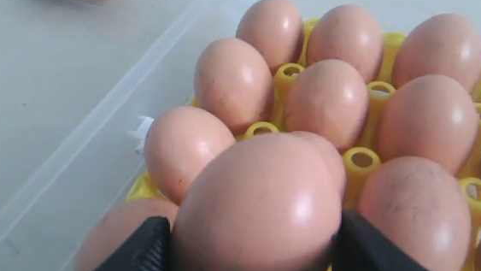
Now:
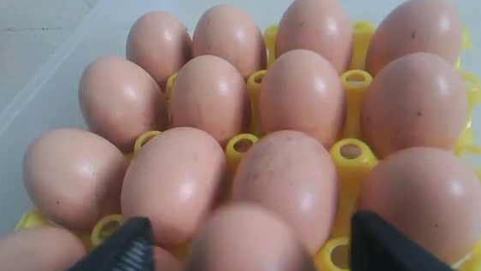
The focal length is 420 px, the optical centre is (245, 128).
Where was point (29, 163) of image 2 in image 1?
[156, 136]
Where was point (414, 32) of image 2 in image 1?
out of view
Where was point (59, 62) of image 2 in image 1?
[178, 32]
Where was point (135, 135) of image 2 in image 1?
[247, 122]
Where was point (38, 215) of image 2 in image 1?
[148, 184]
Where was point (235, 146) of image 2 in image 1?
[353, 159]
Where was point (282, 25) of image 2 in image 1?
[412, 39]
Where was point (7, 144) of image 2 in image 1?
[125, 108]
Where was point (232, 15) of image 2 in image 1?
[362, 19]
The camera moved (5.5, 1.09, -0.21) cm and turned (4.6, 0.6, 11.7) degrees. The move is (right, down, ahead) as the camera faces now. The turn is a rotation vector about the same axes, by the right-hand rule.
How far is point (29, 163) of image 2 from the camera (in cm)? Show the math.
Same point in image 1: (156, 136)
Lens distortion: small
Corrected for the turn = (156, 136) rotated by (-4.6, -0.6, -11.7) degrees = (158, 188)
Parallax in x = 158 − 29 = 129 px
Pixels from centre = 158 − 245 = -87 px
Depth = (focal length × move right − pixels from centre × move ahead) ÷ parallax = (420 × 5.5 − (-87) × (-0.21)) ÷ 129 = (2310 − 18.27) ÷ 129 = 2291.73 ÷ 129 = 17.8 cm
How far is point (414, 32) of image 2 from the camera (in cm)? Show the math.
Same point in image 1: out of view, so can't triangulate
Depth by eye ≈ 19.9 cm
